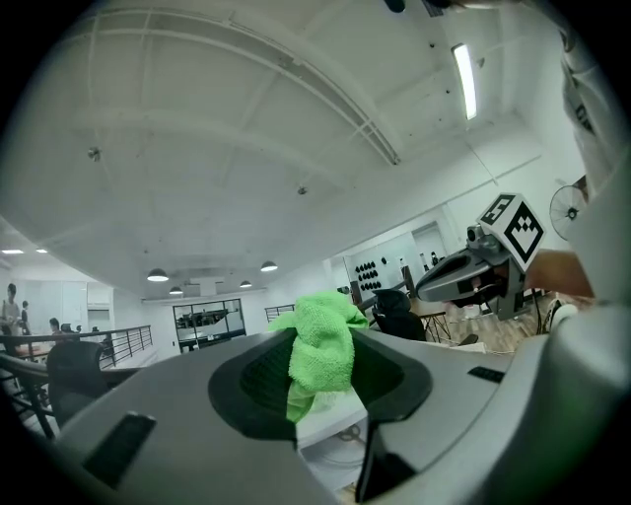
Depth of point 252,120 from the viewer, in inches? It's roughly 65.7in from the lens.
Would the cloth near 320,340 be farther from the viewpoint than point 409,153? no
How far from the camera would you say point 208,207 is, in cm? It's 292.9cm away.
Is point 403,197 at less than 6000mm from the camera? yes
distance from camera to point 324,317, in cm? I'd estimate 9.6cm.
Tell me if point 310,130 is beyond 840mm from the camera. yes
